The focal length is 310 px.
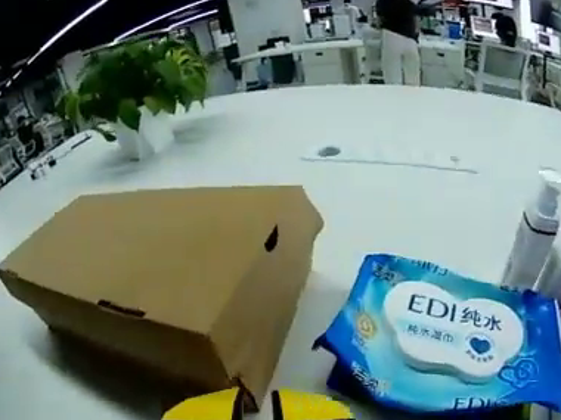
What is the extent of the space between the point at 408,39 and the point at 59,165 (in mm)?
2569

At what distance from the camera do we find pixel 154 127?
695mm

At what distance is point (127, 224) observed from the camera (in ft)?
0.76

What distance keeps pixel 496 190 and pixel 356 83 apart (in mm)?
3248

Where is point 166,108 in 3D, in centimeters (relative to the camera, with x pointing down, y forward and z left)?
(-23.8, 64.8, 25.2)

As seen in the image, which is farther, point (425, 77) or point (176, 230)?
point (425, 77)

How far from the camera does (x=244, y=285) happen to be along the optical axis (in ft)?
0.52

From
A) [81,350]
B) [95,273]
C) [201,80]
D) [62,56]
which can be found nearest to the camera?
[95,273]

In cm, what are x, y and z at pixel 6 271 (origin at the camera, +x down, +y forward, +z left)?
(5.0, 21.5, 27.0)

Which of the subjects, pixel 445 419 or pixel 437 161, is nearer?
pixel 445 419

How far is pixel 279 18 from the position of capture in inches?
188.31

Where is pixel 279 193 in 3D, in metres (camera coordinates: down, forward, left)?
(-0.012, 0.235, 0.000)

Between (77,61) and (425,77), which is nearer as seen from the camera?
(425,77)

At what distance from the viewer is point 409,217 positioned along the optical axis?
1.121 feet

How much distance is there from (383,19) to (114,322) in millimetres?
2793

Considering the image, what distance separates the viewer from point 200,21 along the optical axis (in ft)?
17.80

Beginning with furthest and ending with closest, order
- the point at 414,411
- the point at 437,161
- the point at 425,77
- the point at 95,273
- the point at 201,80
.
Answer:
1. the point at 425,77
2. the point at 201,80
3. the point at 437,161
4. the point at 95,273
5. the point at 414,411

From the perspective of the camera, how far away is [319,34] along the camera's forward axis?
488.5 cm

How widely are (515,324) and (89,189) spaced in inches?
31.56

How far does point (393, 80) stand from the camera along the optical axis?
2451 mm

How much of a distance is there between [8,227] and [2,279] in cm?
60.6

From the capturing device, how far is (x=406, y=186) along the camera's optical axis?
398mm

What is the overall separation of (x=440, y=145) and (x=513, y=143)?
0.579 ft
